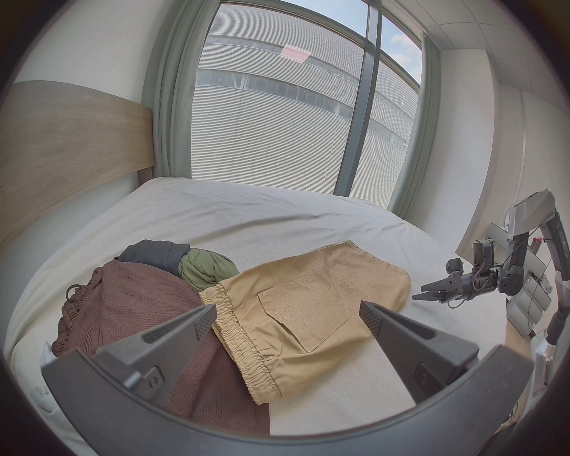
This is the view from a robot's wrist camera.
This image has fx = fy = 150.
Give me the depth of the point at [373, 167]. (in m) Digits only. 1.385
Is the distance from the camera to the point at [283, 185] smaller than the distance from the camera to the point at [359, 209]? No.
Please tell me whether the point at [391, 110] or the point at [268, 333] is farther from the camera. point at [391, 110]
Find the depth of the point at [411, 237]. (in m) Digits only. 0.749
